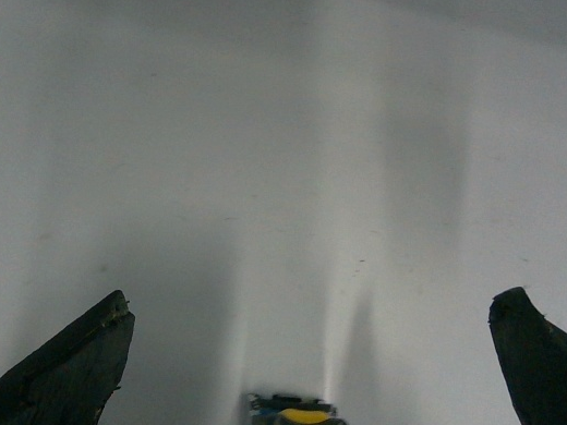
Pixel <230, 34> is how far from the camera (cm)?
Maybe 17.5cm.
Kindly provide the distance between pixel <374, 26> and pixel <526, 344>. Measure in cm.
Looks like 14.2cm.
Is the separation between pixel <339, 344> and the camera under 7cm?
no
